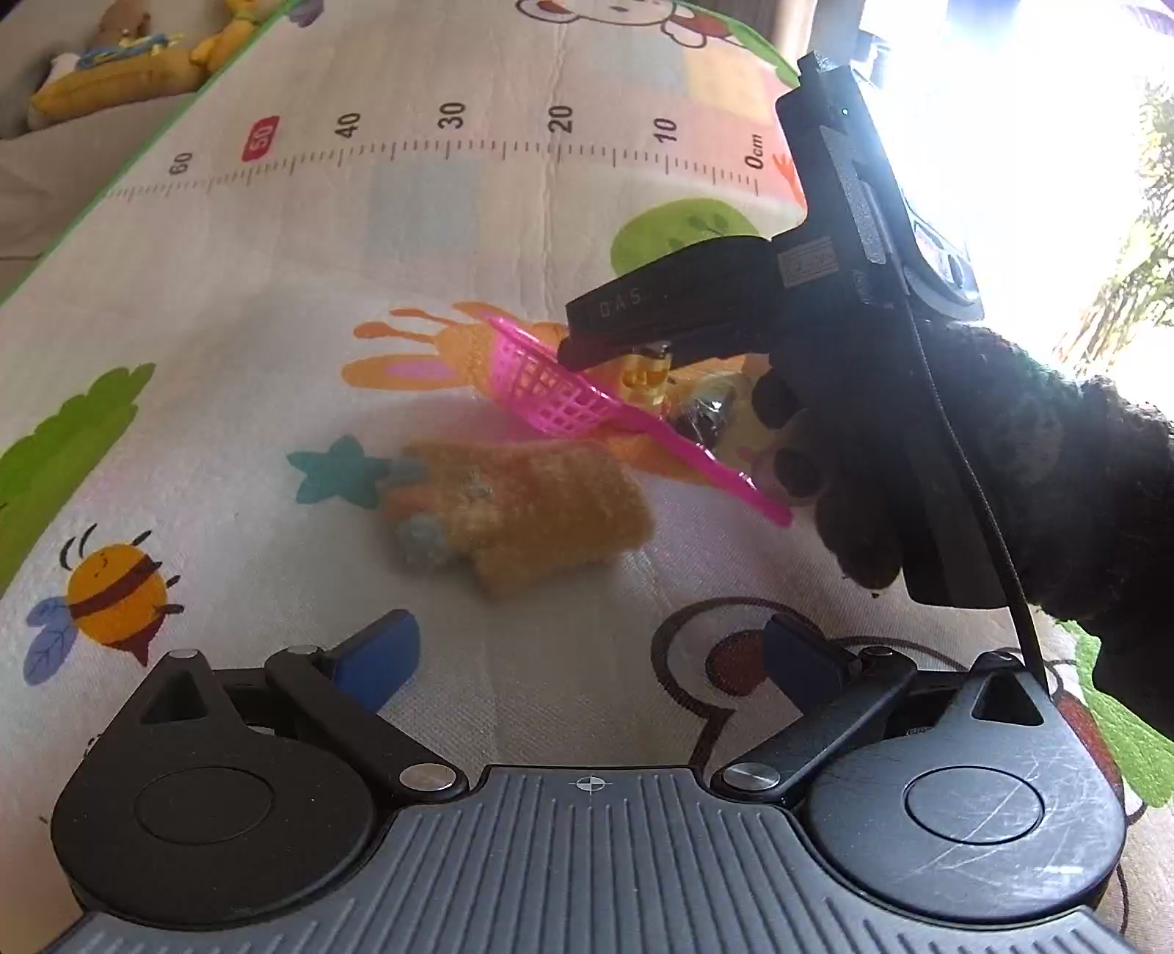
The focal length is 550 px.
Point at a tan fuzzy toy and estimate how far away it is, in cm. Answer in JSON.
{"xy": [527, 511], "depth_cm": 18.7}
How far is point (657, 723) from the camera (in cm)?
15.0
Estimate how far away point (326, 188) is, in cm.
40.0
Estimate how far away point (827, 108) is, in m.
0.126
